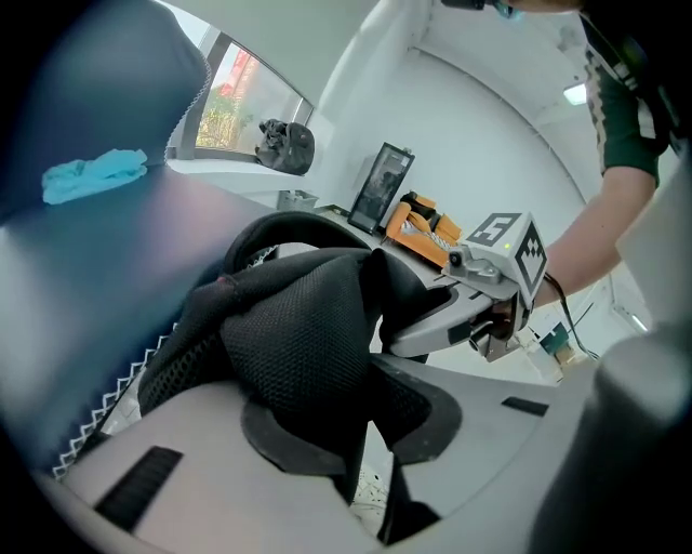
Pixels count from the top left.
- depth from camera for the spot at (281,168)
Reply in plain English.
- 0.98 metres, roughly.
- depth from camera for the spot at (225,167)
Reply in plain English.
- 0.59 metres, roughly.
- depth from camera for the spot at (400,211)
Reply in plain English.
- 1.89 metres, roughly.
